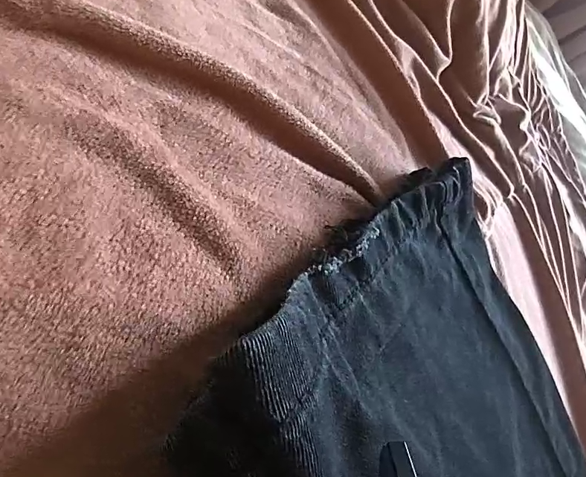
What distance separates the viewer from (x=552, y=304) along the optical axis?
0.41 metres

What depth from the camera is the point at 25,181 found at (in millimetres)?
95

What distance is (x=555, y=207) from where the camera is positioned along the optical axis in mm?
535

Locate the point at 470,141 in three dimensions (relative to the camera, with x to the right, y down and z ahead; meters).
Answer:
(0.160, -0.096, 0.397)

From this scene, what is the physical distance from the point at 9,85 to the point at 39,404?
0.08 meters

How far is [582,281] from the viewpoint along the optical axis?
1.767ft

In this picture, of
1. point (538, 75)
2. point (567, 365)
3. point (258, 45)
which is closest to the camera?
point (258, 45)

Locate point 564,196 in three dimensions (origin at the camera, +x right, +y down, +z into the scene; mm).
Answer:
(505, -102, 756)

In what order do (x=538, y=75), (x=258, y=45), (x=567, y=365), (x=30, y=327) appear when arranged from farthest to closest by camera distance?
(x=538, y=75) → (x=567, y=365) → (x=258, y=45) → (x=30, y=327)

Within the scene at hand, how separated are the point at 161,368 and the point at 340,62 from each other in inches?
8.54

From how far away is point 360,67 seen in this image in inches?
10.86

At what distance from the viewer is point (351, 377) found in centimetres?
12.8

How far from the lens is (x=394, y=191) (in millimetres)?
233

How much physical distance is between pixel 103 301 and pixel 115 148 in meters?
0.04

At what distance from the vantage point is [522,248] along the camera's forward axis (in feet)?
1.36

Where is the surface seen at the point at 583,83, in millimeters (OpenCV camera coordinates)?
(1001, -611, 1339)

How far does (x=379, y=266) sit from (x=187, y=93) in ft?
0.30

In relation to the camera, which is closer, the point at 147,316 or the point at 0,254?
the point at 0,254

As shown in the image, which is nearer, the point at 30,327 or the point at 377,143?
the point at 30,327

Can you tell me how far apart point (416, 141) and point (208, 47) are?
160mm

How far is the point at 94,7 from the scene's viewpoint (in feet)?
0.40

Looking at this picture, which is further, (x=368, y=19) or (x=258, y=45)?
(x=368, y=19)

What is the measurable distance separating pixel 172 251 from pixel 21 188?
0.144ft
